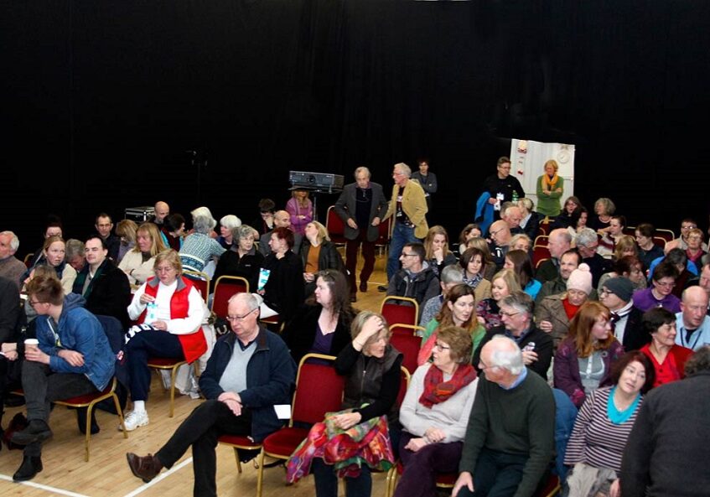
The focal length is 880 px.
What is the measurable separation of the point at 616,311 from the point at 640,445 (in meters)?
2.44

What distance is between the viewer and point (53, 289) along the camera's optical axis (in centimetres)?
527

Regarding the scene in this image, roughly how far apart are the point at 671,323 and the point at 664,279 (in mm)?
1225

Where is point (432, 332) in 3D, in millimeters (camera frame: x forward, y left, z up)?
(5457, -480, -521)

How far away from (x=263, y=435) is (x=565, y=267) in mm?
2841

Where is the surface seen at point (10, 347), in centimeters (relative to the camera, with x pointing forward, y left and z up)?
(539, 211, -61)

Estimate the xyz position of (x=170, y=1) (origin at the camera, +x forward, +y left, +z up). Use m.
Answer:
(10.66, 2.24, 3.00)

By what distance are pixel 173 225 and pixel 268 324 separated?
1.70m

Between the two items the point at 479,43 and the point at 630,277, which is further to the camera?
the point at 479,43

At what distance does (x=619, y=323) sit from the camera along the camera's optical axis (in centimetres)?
570

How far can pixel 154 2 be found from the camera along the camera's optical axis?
1040cm

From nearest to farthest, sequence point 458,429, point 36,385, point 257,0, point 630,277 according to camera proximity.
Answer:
point 458,429
point 36,385
point 630,277
point 257,0

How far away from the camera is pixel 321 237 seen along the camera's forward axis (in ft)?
25.7

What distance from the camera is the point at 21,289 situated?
6848 mm

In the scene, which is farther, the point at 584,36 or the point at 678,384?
the point at 584,36

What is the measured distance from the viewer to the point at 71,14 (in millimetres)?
9164

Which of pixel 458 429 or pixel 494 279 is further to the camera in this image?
pixel 494 279

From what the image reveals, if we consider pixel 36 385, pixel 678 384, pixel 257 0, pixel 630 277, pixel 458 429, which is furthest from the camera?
pixel 257 0

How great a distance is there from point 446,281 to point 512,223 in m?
2.81

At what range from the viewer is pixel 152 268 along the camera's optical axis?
669 cm

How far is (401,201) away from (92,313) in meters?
4.74

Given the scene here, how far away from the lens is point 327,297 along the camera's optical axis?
17.7 feet

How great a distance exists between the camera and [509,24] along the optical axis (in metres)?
13.1
